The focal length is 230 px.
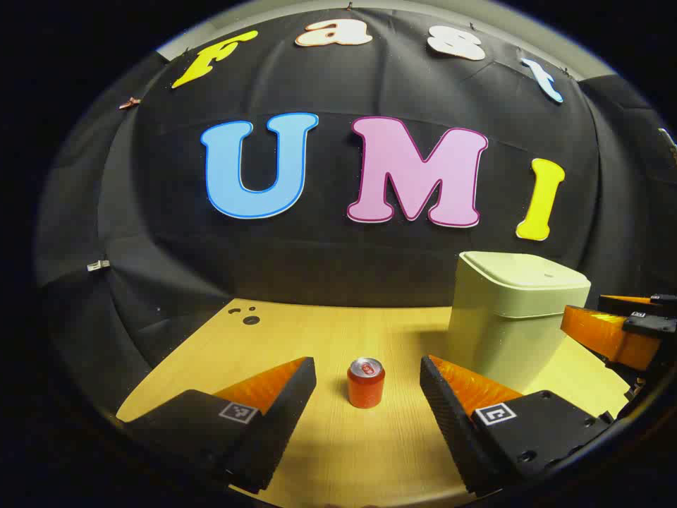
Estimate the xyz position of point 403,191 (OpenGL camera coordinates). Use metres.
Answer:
(0.161, 0.181, -0.535)

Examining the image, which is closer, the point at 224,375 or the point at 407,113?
the point at 224,375

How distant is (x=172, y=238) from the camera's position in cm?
62.8

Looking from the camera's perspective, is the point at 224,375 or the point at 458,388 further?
the point at 224,375

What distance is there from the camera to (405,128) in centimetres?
46.8

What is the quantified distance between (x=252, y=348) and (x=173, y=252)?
48.1cm

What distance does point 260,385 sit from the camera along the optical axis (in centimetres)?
10.5

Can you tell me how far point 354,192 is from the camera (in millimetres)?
552

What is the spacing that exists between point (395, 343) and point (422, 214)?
1.276 feet

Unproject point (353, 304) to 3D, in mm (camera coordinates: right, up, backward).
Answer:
(47, -184, -711)

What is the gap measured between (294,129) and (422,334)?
710 mm

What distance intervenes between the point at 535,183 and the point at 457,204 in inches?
11.63

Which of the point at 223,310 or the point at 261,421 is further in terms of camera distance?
the point at 223,310

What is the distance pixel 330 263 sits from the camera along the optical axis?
648 millimetres

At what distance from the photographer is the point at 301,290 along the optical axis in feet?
2.315

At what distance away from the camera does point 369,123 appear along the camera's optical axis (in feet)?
1.559

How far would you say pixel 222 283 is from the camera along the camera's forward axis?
0.714 m
